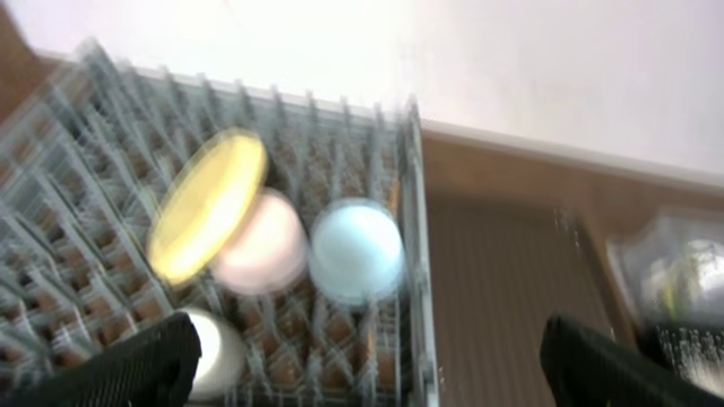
**Question:** Looking at the image, how far left or right of the fingertips is the yellow plate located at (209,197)?
**Answer:** Should be 159 mm left.

**Question:** what is distance of the yellow plate to the camera
**Answer:** 376 mm.

